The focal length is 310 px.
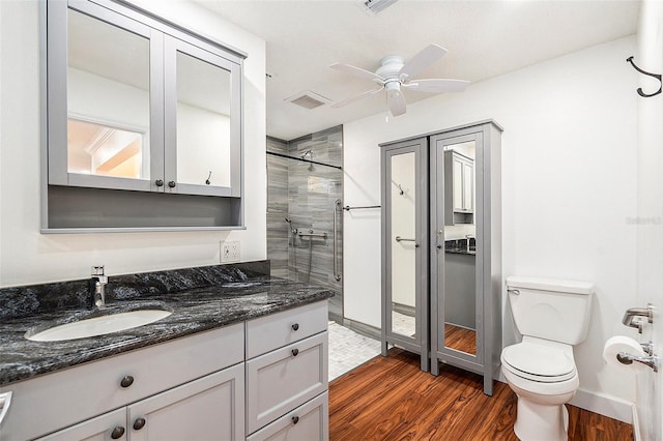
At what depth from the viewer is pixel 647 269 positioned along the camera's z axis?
1.31 m

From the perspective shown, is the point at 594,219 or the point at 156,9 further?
the point at 594,219

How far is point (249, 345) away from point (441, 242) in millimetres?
1784

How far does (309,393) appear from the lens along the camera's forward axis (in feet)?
4.95

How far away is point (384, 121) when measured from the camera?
10.8ft

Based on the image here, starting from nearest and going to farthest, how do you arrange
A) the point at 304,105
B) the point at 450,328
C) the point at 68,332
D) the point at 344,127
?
the point at 68,332 < the point at 450,328 < the point at 304,105 < the point at 344,127

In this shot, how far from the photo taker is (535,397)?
67.2 inches

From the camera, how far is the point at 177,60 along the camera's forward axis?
156 centimetres

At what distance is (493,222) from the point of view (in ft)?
7.55

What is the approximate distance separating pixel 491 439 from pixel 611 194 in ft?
5.72

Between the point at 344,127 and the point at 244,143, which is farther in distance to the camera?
the point at 344,127

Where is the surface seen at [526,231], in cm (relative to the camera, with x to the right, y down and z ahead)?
(151, 8, 236)

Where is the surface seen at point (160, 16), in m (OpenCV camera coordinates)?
(-0.82, -0.98, 1.46)

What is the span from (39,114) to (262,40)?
1304mm

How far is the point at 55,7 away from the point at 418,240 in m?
2.55

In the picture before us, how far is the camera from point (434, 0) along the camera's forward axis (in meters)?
1.64

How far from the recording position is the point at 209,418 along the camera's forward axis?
1155mm

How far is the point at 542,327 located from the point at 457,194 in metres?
1.11

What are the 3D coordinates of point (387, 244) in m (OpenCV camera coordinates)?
(0.53, 0.23, 2.86)

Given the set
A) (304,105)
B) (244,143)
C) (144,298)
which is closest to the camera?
(144,298)

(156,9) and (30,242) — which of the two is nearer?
(30,242)

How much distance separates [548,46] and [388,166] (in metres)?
1.39

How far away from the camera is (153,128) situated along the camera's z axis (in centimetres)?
147
